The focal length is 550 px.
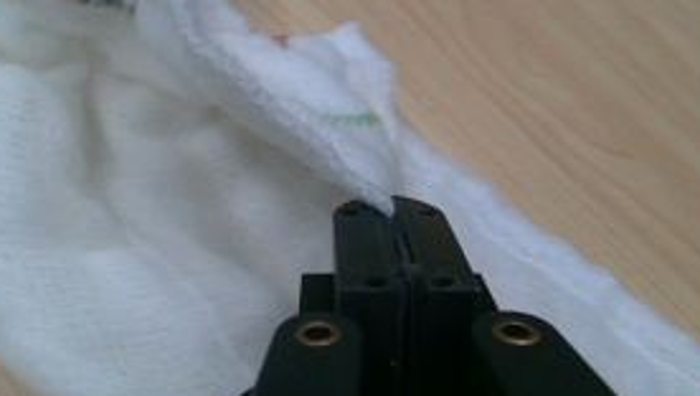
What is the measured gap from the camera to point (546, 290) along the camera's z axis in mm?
143

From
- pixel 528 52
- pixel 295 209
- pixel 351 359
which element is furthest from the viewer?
pixel 528 52

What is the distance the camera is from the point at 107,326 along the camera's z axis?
9.7cm

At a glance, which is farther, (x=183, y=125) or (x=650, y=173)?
(x=650, y=173)

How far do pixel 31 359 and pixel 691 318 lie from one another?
6.15 inches

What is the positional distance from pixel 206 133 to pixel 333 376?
3.31 inches

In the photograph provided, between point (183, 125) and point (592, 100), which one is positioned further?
point (592, 100)

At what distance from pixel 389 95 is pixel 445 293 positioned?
10.1 cm

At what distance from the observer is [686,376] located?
138 millimetres

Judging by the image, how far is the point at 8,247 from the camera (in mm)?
98

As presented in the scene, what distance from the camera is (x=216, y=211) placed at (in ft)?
0.405

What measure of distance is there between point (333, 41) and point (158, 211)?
8.3cm

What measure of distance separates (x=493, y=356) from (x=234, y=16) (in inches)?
5.42

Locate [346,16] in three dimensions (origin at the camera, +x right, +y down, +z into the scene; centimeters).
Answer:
(-0.1, -5.9, 17.9)

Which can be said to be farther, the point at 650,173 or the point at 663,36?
the point at 663,36

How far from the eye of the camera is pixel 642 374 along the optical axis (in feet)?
0.448

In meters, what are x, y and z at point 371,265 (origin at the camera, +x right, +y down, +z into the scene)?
(0.003, 0.010, 0.082)

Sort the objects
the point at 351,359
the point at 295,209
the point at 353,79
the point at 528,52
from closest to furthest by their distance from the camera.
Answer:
the point at 351,359 < the point at 295,209 < the point at 353,79 < the point at 528,52

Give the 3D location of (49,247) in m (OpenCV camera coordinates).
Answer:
(-0.056, 0.009, 0.100)

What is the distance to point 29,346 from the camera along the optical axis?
95 mm

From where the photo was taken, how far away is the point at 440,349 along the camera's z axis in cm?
7.5

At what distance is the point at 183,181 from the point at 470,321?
76 mm

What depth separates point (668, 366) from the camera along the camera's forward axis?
139 millimetres
